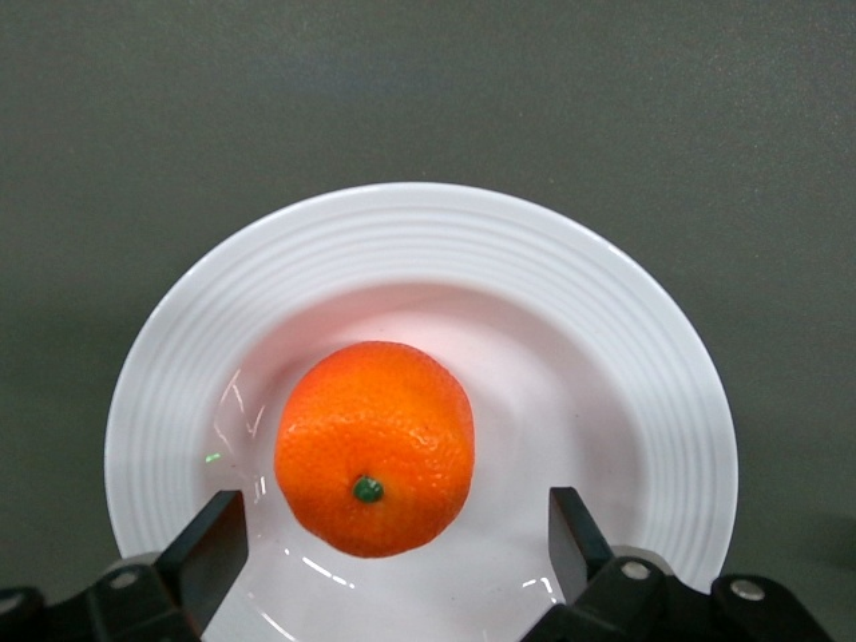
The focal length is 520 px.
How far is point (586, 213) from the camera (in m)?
0.19
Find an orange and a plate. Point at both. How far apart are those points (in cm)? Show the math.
Orange: pixel (376, 448), depth ≈ 14.2 cm
Plate: pixel (430, 241), depth ≈ 16.5 cm
Gap across the image ≈ 6.2 cm
Depth gap = 16.5 - 14.2 = 2.3 cm
Straight-line distance = √(gap across the image² + depth gap²) = √(6.2² + 2.3²) = 6.6 cm
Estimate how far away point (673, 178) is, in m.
0.18
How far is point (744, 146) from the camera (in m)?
0.18
